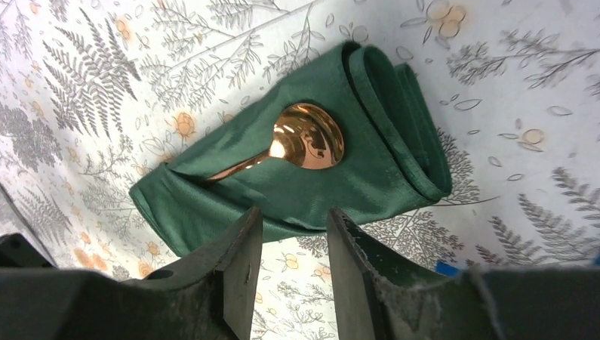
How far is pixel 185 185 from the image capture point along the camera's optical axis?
0.24 metres

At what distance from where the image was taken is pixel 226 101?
0.22 meters

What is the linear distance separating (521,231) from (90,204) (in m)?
0.41

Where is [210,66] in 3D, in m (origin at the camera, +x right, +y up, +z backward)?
(-0.059, 0.068, -0.215)

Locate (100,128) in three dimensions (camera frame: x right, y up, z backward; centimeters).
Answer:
(-18.7, 3.9, -30.1)

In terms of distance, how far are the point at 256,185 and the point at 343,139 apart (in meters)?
0.08

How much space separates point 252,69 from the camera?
0.20 metres

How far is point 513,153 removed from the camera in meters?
0.16

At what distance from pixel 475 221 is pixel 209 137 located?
17.0 centimetres

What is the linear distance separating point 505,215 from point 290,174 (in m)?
0.12

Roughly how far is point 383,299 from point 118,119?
29.5cm

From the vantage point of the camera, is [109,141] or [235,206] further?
[109,141]

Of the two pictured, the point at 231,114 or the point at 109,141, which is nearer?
the point at 231,114

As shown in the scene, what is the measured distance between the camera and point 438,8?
0.14 meters

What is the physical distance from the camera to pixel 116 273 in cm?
42.3

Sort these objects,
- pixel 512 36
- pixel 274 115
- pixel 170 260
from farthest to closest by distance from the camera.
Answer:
pixel 170 260
pixel 274 115
pixel 512 36

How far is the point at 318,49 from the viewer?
0.582 ft

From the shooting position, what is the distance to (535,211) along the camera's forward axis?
0.532 ft

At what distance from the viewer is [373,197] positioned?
176mm

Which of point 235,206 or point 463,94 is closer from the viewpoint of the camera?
point 463,94

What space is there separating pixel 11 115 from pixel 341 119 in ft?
1.35

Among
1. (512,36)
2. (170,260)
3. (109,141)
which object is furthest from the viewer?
(170,260)

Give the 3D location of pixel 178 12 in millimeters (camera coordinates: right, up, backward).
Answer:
(-78, 101, -208)
